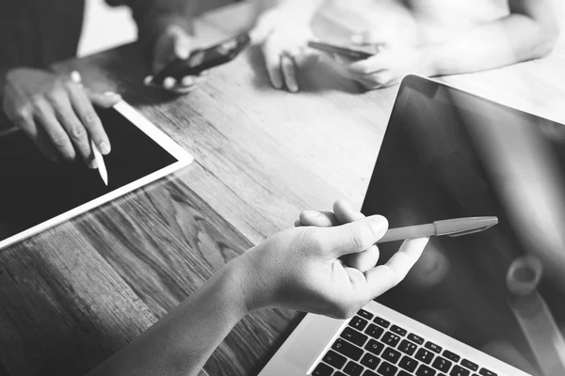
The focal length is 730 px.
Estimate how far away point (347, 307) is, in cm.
60.3
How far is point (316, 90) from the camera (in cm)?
90.4
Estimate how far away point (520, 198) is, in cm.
63.0
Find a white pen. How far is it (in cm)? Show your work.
Location: (92, 145)
Opposite edges: (73, 70), (105, 184)
Apparent size = √((105 − 73)² + (184 − 70)²) = 118 px
Actual size ≈ 13.0 cm
Depth = focal length × actual size / apparent size = 730 × 13.0 / 118 = 80.4 cm
